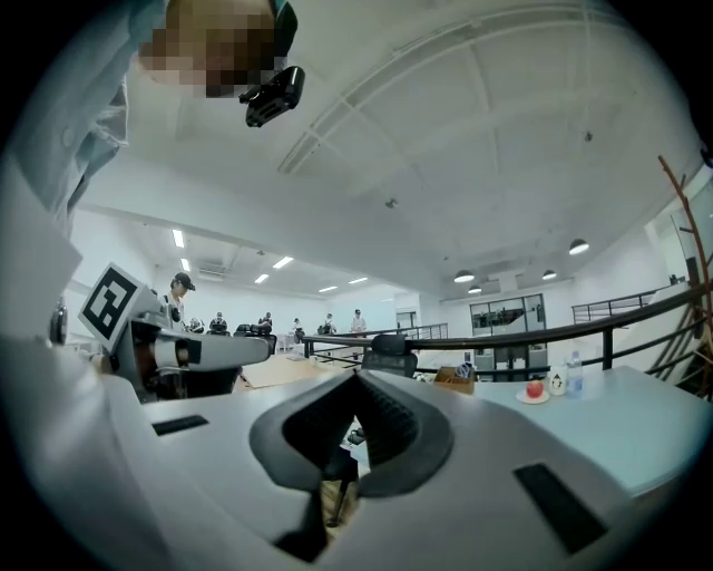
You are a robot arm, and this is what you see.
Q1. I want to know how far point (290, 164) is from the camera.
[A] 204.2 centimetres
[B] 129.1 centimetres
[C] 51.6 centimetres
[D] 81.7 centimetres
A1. A

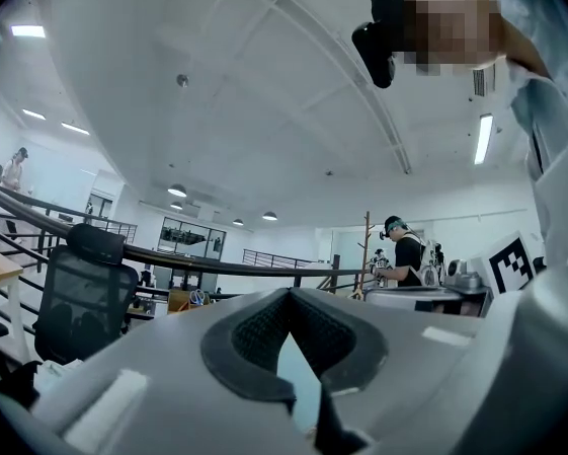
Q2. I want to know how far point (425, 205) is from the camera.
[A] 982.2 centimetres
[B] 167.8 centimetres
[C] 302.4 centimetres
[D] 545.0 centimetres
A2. C

